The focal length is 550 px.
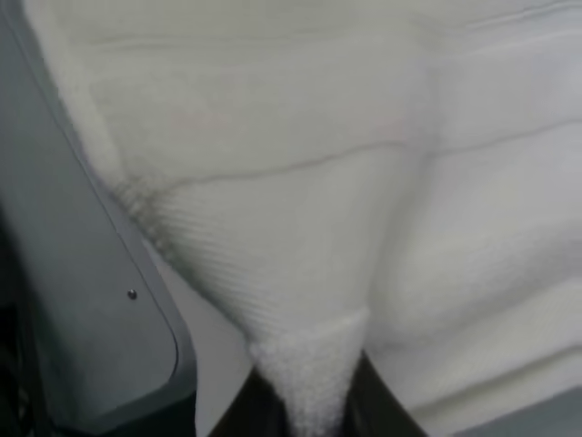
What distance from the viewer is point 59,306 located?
26.3 cm

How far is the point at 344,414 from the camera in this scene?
9.4 centimetres

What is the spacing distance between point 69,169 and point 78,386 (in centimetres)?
10.6

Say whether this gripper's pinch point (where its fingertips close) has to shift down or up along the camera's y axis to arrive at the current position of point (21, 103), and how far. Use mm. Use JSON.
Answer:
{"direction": "up", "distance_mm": 83}

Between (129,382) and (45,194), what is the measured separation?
96mm

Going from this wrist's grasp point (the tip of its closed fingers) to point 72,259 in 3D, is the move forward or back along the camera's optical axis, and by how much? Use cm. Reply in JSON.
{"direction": "forward", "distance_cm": 13.6}

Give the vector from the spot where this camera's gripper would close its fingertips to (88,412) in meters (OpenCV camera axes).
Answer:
(-0.103, 0.063, 0.153)

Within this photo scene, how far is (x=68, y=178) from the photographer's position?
24.7cm

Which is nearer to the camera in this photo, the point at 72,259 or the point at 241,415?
the point at 241,415

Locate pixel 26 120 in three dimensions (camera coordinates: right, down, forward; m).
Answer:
(-0.117, -0.045, 0.246)

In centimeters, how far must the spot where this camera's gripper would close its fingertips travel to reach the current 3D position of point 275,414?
3.2

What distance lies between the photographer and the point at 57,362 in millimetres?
270

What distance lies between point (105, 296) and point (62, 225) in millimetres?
38

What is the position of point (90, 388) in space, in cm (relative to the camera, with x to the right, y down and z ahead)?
(-9.7, 8.0, 26.9)

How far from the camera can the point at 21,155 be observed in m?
0.251

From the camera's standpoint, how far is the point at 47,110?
0.243 m

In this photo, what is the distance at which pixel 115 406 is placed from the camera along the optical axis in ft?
0.878

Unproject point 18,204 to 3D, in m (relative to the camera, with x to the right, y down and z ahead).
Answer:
(-0.126, -0.008, 0.257)

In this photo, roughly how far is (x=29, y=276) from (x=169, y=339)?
0.075 meters

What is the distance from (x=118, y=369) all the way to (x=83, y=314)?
0.031 m

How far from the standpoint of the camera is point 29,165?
0.823 ft

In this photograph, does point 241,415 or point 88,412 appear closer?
point 241,415

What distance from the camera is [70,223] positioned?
25.2 cm

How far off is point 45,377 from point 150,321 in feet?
0.225
